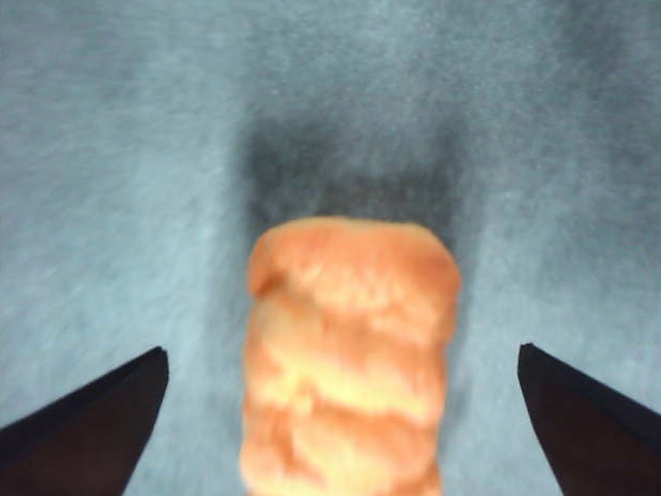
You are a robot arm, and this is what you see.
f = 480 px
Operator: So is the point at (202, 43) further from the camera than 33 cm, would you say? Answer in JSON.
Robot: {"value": false}
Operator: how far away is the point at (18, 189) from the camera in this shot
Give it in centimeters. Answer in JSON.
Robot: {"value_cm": 16.8}
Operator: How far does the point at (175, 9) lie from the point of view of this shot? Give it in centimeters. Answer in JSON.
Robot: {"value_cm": 15.0}
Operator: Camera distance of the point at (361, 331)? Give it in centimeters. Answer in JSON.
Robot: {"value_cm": 12.0}
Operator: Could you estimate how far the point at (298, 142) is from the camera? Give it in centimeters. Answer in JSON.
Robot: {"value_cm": 15.2}
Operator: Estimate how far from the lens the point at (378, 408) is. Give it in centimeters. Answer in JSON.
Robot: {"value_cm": 11.9}
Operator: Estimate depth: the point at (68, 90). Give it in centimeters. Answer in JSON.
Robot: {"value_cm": 15.9}
